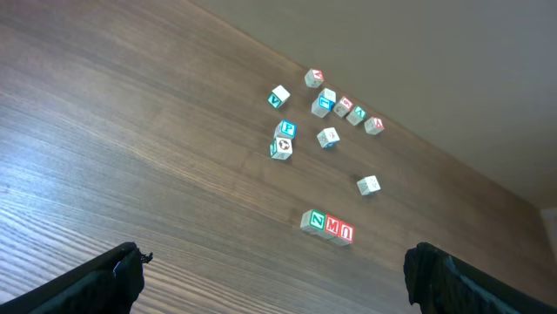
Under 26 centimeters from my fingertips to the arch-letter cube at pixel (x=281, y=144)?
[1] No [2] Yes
1
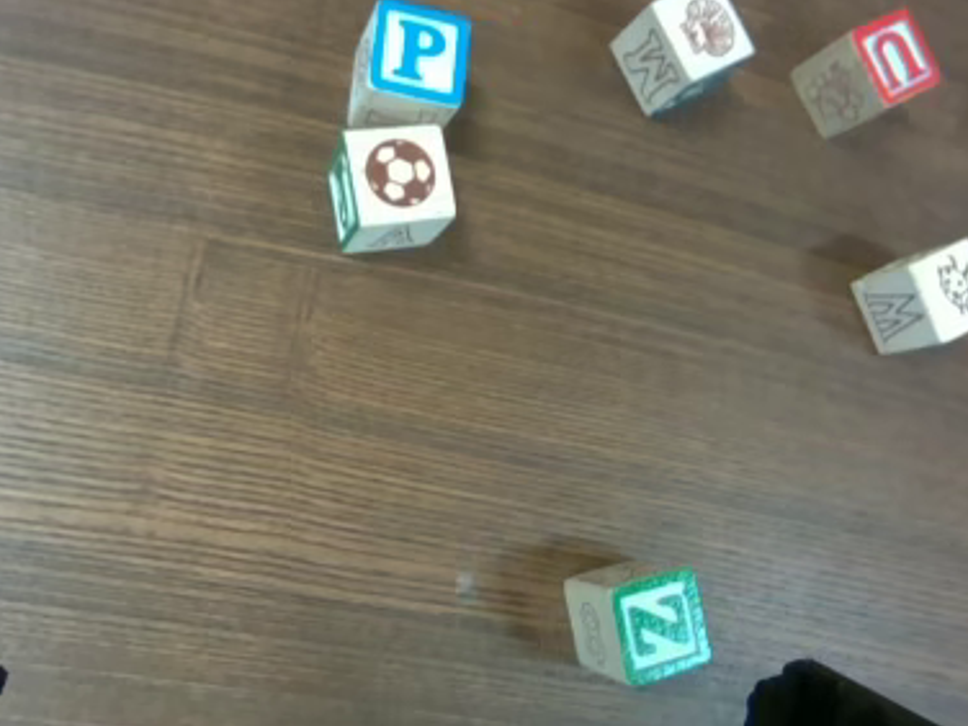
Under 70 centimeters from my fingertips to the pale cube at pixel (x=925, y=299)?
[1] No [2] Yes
2
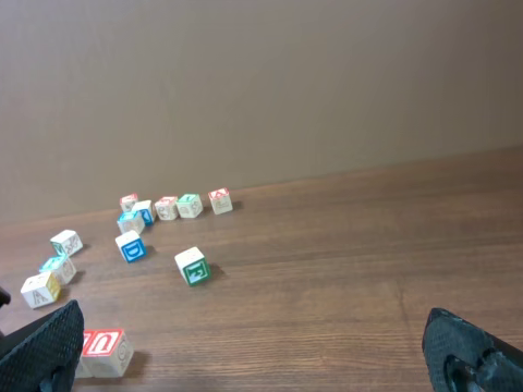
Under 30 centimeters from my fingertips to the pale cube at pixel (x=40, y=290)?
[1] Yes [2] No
2
